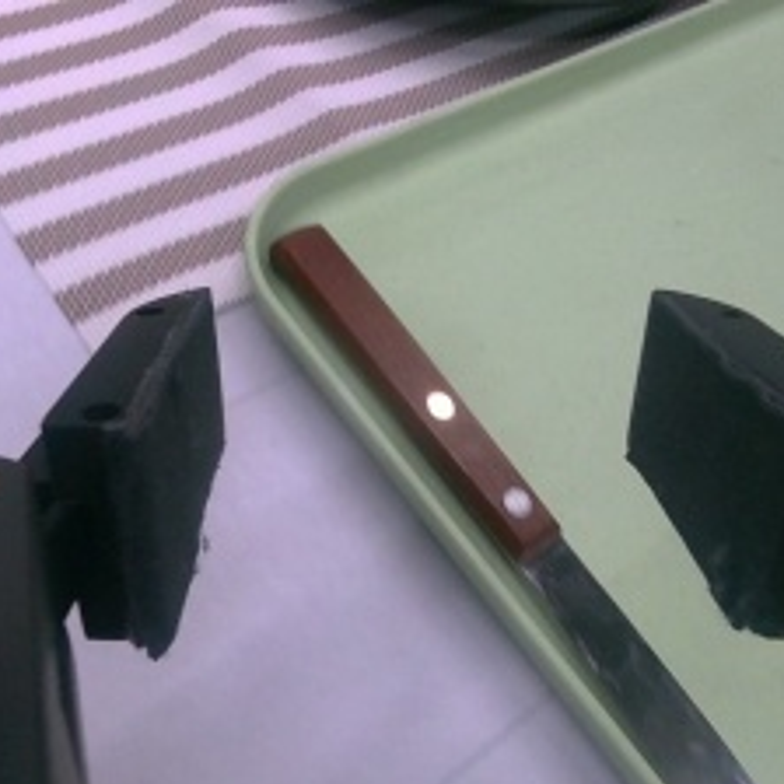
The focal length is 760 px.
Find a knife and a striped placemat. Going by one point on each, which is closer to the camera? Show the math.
Knife: pixel (684, 747), depth ≈ 14.8 cm
Striped placemat: pixel (131, 113), depth ≈ 22.3 cm
Comparison: 14.8 < 22.3
Closer to the camera: knife
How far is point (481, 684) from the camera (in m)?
0.15
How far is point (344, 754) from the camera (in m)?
0.14
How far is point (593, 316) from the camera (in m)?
0.20
